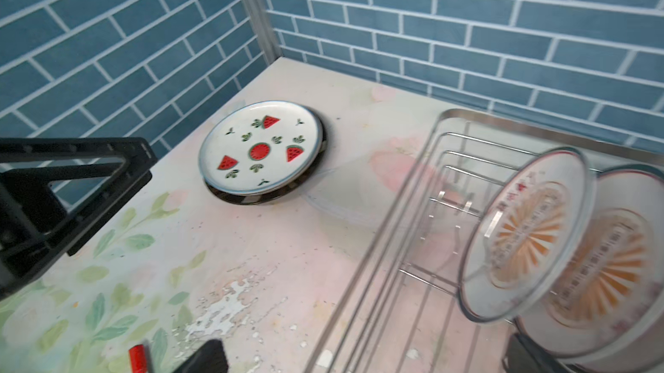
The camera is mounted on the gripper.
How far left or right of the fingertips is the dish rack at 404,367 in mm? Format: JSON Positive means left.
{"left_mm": -50}

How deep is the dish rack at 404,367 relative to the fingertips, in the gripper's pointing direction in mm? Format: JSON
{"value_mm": 140}

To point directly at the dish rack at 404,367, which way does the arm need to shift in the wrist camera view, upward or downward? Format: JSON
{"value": "down"}

